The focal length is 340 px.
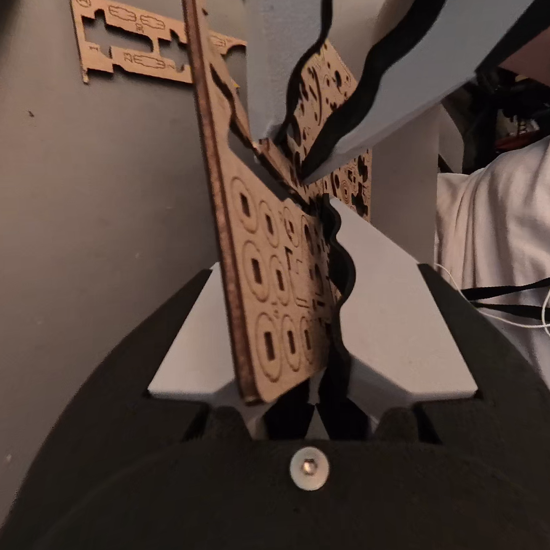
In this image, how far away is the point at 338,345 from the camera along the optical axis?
0.074 metres

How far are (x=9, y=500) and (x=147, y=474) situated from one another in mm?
95

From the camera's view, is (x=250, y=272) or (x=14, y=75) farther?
(x=14, y=75)

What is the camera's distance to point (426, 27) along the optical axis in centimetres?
7.2

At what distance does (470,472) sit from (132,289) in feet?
0.408

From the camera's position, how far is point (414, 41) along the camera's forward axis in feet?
0.248

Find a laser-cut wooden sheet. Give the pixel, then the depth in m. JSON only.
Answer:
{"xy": [266, 287], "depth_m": 0.067}

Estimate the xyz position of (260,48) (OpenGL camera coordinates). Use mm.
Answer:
(-3, 60, -83)

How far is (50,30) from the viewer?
12.3cm

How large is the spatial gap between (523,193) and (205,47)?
0.340 m

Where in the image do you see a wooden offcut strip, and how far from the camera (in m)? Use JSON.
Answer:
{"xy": [129, 42], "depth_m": 0.138}

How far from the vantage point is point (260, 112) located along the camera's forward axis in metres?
0.097

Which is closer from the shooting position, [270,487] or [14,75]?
[270,487]

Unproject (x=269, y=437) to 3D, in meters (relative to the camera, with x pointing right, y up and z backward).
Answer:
(0.000, -0.074, -0.172)

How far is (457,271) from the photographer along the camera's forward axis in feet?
1.086

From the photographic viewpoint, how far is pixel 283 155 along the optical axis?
0.110 meters

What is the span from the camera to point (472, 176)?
0.372 metres

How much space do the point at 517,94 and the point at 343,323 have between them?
2.029m

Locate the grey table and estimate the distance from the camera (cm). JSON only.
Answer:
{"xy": [25, 222], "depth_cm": 12.2}
